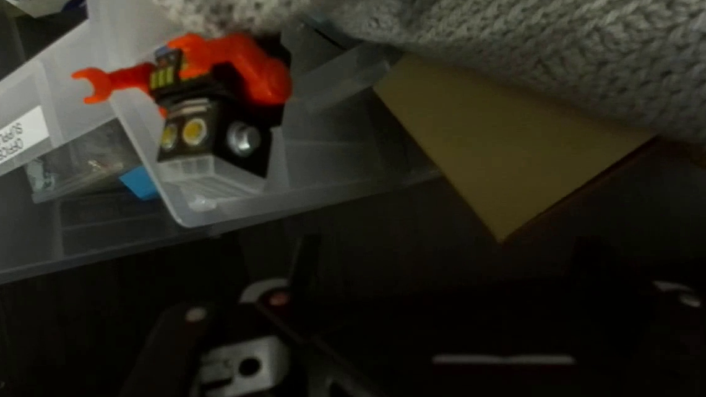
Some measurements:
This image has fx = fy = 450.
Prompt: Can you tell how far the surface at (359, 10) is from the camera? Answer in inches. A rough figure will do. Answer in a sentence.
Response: From where the picture was taken, the surface at (359, 10) is about 7 inches away.

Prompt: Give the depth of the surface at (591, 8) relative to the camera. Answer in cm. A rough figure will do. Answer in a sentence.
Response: Looking through the camera, the surface at (591, 8) is about 14 centimeters away.

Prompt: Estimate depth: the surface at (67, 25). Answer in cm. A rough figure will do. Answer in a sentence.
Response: Measured from the camera, the surface at (67, 25) is 43 centimeters away.

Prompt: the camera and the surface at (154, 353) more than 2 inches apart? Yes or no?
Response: yes

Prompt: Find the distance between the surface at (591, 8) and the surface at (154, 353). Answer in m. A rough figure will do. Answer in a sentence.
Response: Going straight from the surface at (591, 8) to the surface at (154, 353) covers 0.16 meters.

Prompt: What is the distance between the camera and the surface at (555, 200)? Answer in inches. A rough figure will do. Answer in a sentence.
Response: The range from the camera to the surface at (555, 200) is 8 inches.

